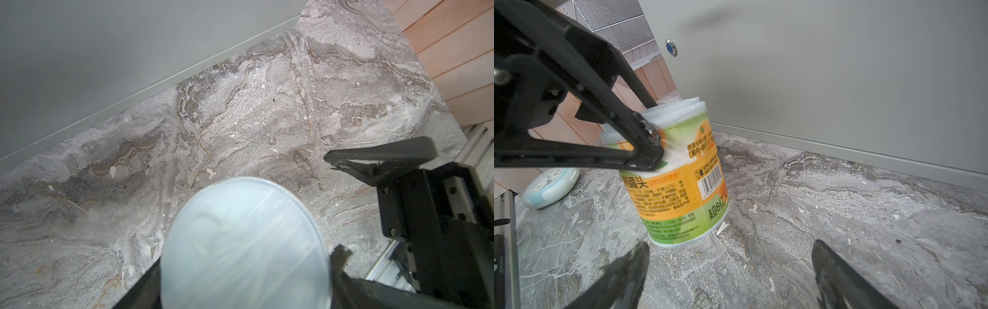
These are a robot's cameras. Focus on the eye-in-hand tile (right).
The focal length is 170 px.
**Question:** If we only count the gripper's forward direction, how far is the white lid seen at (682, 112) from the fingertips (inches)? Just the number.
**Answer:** 1.7

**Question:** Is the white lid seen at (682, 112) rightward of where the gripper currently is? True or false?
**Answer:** False

